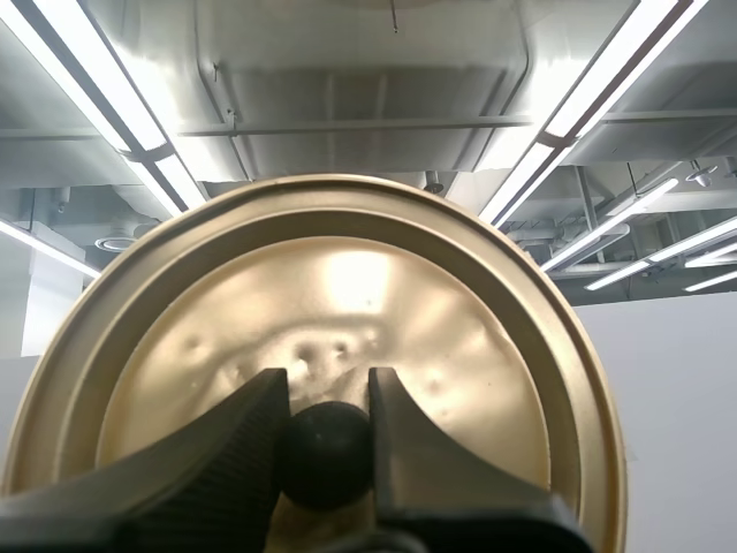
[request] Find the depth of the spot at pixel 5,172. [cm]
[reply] ~201.1 centimeters.
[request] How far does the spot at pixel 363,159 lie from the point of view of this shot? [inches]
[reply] ~74.5 inches.
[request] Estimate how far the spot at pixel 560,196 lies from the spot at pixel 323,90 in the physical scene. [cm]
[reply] ~226.5 centimeters.
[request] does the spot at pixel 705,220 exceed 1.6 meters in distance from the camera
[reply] Yes.
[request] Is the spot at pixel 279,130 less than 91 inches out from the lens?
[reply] Yes.
